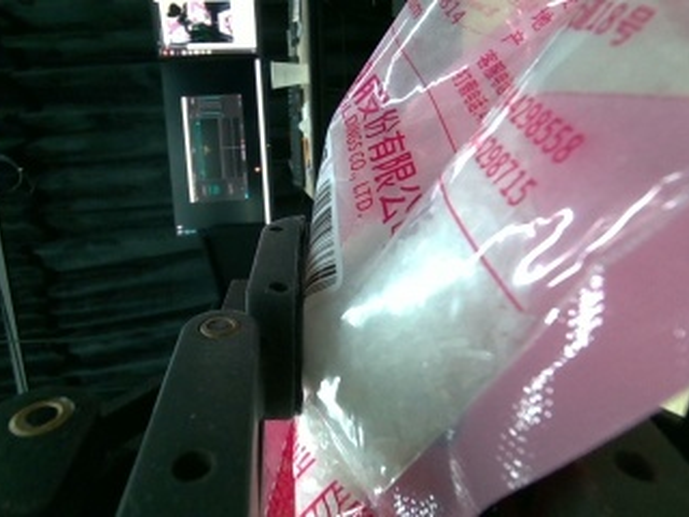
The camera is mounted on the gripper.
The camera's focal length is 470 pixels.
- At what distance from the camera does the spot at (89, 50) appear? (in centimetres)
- 173.0 cm, roughly.
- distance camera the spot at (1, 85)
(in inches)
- 68.0 in from the camera.
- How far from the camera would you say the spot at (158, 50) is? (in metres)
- Looks like 1.595 m.
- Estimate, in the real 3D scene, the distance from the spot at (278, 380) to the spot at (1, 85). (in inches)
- My estimate is 87.1 in.
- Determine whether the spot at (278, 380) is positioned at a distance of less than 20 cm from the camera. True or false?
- True.
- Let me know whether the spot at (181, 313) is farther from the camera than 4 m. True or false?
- False.
